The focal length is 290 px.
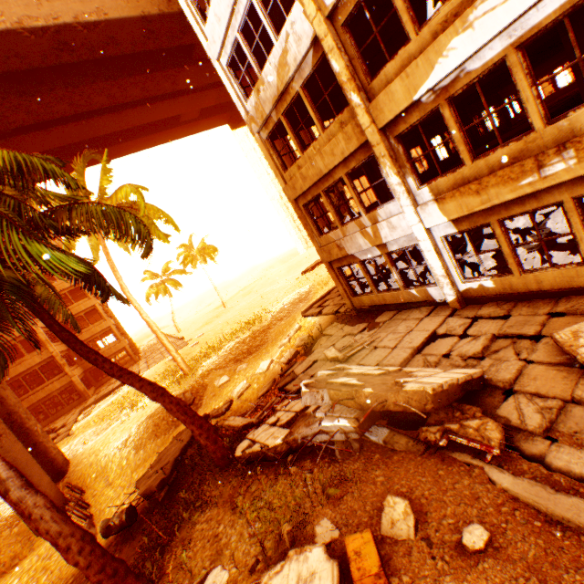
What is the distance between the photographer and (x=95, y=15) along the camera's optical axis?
12445mm

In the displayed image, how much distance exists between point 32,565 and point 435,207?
1896 cm

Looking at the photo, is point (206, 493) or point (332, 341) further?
point (332, 341)

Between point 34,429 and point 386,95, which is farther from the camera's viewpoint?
point 34,429

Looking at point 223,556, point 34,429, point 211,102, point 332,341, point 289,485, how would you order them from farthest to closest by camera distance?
point 211,102
point 34,429
point 332,341
point 289,485
point 223,556

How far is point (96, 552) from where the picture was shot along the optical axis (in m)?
5.08

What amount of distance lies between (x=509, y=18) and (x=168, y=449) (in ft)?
51.7

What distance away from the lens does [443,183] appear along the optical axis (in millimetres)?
7504

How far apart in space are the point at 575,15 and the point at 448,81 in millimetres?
5377

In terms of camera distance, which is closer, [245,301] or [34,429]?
[34,429]

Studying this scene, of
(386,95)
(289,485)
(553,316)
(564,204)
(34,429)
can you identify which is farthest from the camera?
(34,429)

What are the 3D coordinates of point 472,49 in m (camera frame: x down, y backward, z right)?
(-4.69, -5.65, 3.49)

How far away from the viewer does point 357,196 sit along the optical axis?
9.88 metres

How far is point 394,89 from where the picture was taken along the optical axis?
7074mm

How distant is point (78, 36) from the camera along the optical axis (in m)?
12.7

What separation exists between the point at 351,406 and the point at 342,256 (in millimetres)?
7694

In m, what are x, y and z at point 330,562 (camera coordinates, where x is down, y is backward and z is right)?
(3.30, -3.56, 0.47)

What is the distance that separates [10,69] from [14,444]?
53.4 feet

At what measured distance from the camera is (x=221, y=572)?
4.30m

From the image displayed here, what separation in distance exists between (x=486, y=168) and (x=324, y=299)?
12272mm

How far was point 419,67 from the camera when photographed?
21.2ft

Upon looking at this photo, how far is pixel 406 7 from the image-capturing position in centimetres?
622

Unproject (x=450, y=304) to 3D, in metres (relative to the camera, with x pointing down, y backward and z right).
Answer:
(0.38, -9.02, 4.89)
